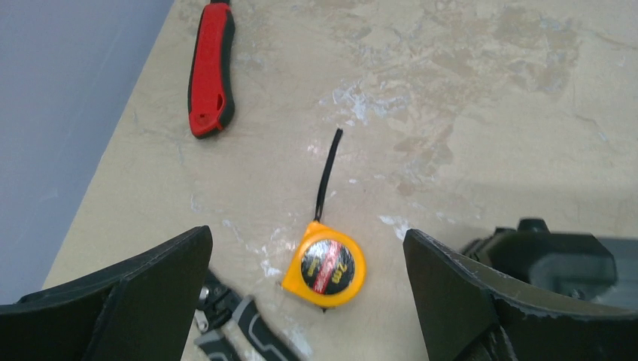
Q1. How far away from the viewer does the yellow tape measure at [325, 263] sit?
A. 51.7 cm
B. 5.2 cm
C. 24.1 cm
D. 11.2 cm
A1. C. 24.1 cm

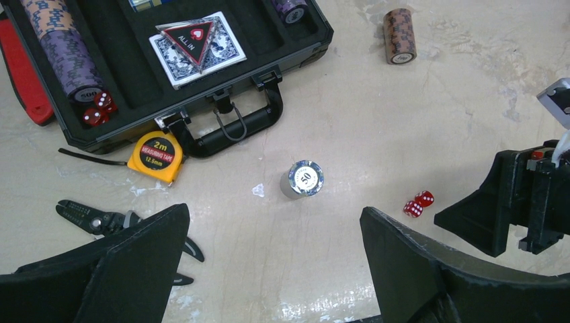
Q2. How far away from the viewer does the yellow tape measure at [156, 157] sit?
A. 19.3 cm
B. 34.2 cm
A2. B. 34.2 cm

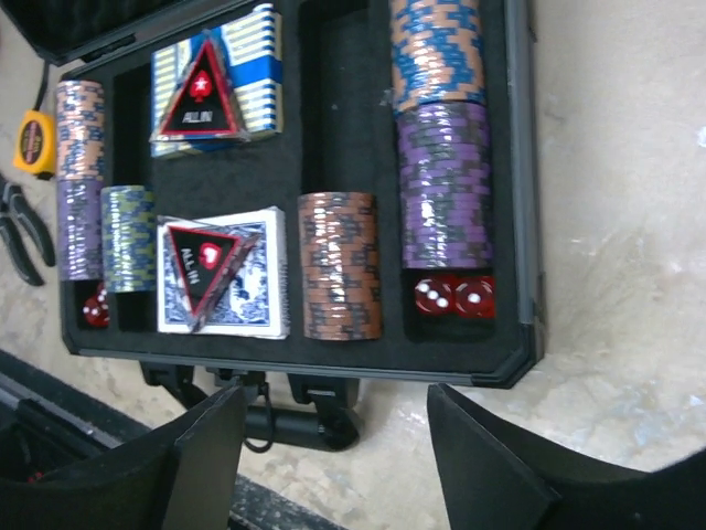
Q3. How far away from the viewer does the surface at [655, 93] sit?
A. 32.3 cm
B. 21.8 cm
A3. B. 21.8 cm

